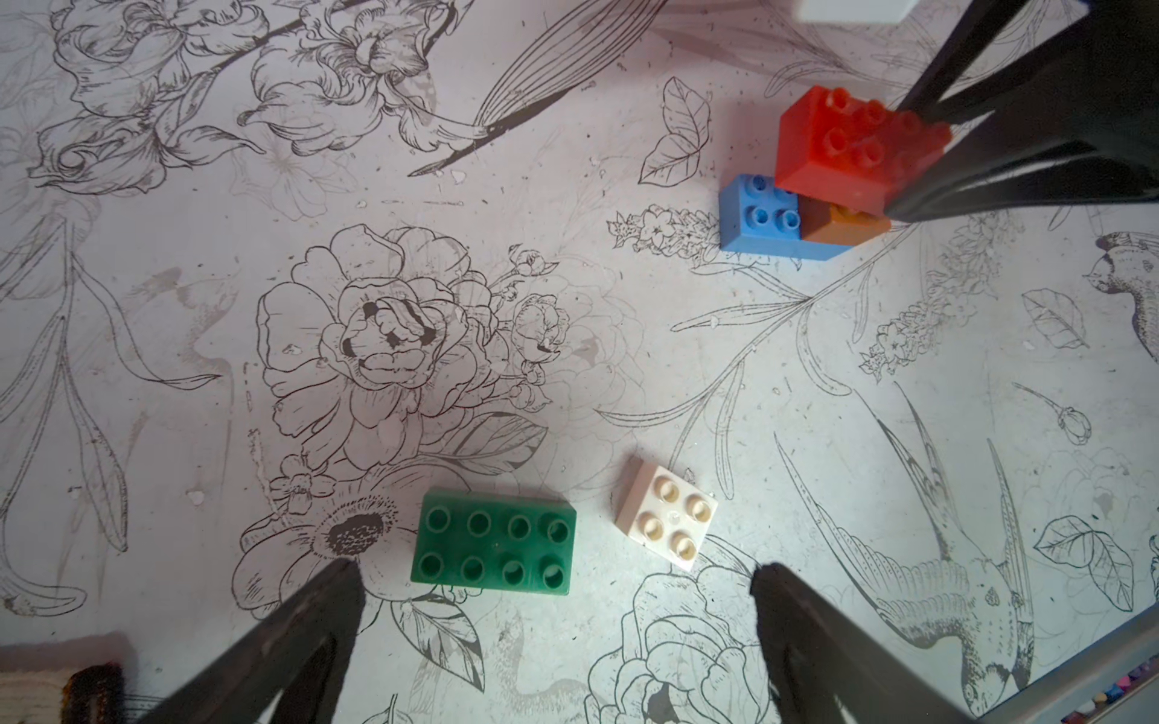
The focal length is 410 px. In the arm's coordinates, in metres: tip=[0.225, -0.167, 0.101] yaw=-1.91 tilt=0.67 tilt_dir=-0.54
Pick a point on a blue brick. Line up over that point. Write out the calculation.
Blue brick: at (760, 216)
Where the gripper would land: (534, 522)
Offset right in the picture ≈ 0.111 m
Offset up in the picture ≈ 0.133 m
Picture right, in the arm's axes = (cos(yaw), sin(yaw)) = (cos(-1.91), sin(-1.91)) = (-0.333, -0.943)
Picture up, in the arm's axes = (-sin(yaw), cos(yaw)) = (0.943, -0.333)
Move = offset right * picture right + offset up * picture up = 0.111 * (-0.333, -0.943) + 0.133 * (0.943, -0.333) = (0.088, -0.149) m
Goal = tip + move = (0.225, -0.167) + (0.088, -0.149) = (0.313, -0.316) m
Distance to move = sqrt(0.088^2 + (-0.149)^2) = 0.173 m
Lined up before moving (within 0.02 m)? 0.173 >= 0.02, so no
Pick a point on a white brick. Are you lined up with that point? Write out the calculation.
White brick: at (668, 520)
Where the gripper would land: (534, 522)
Offset right in the picture ≈ 0.058 m
Offset up in the picture ≈ -0.002 m
Picture right, in the arm's axes = (cos(yaw), sin(yaw)) = (cos(-1.91), sin(-1.91)) = (-0.333, -0.943)
Picture up, in the arm's axes = (-sin(yaw), cos(yaw)) = (0.943, -0.333)
Move = offset right * picture right + offset up * picture up = 0.058 * (-0.333, -0.943) + (-0.002) * (0.943, -0.333) = (-0.021, -0.054) m
Goal = tip + move = (0.225, -0.167) + (-0.021, -0.054) = (0.204, -0.221) m
Distance to move = sqrt((-0.021)^2 + (-0.054)^2) = 0.058 m
Lined up (within 0.02 m)? 0.058 >= 0.02, so no
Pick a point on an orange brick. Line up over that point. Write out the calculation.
Orange brick: at (844, 227)
Where the gripper would land: (534, 522)
Offset right in the picture ≈ 0.143 m
Offset up in the picture ≈ 0.123 m
Picture right, in the arm's axes = (cos(yaw), sin(yaw)) = (cos(-1.91), sin(-1.91)) = (-0.333, -0.943)
Picture up, in the arm's axes = (-sin(yaw), cos(yaw)) = (0.943, -0.333)
Move = offset right * picture right + offset up * picture up = 0.143 * (-0.333, -0.943) + 0.123 * (0.943, -0.333) = (0.068, -0.176) m
Goal = tip + move = (0.225, -0.167) + (0.068, -0.176) = (0.293, -0.343) m
Distance to move = sqrt(0.068^2 + (-0.176)^2) = 0.189 m
Lined up before moving (within 0.02 m)? 0.189 >= 0.02, so no
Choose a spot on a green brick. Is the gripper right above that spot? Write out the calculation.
Green brick: at (495, 549)
Where the gripper would land: (534, 522)
Offset right in the picture ≈ -0.016 m
Offset up in the picture ≈ -0.010 m
Picture right, in the arm's axes = (cos(yaw), sin(yaw)) = (cos(-1.91), sin(-1.91)) = (-0.333, -0.943)
Picture up, in the arm's axes = (-sin(yaw), cos(yaw)) = (0.943, -0.333)
Move = offset right * picture right + offset up * picture up = -0.016 * (-0.333, -0.943) + (-0.010) * (0.943, -0.333) = (-0.004, 0.018) m
Goal = tip + move = (0.225, -0.167) + (-0.004, 0.018) = (0.221, -0.149) m
Distance to move = sqrt((-0.004)^2 + 0.018^2) = 0.018 m
Lined up (within 0.02 m)? 0.018 < 0.02, so yes
